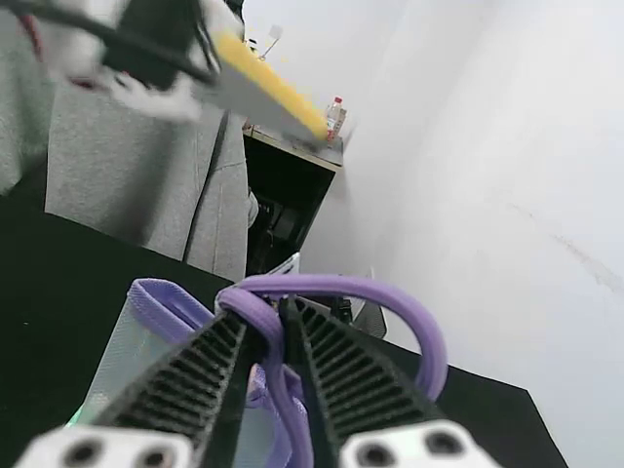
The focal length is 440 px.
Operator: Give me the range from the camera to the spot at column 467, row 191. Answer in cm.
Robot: 123.3 cm
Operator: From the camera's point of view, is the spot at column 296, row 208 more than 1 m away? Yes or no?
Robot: yes
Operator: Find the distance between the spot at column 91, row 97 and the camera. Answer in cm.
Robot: 69.6 cm
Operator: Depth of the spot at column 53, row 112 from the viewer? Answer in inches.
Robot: 27.7 in
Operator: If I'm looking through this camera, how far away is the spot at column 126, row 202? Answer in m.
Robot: 0.778 m
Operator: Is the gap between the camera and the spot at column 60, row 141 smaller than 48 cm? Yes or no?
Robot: no
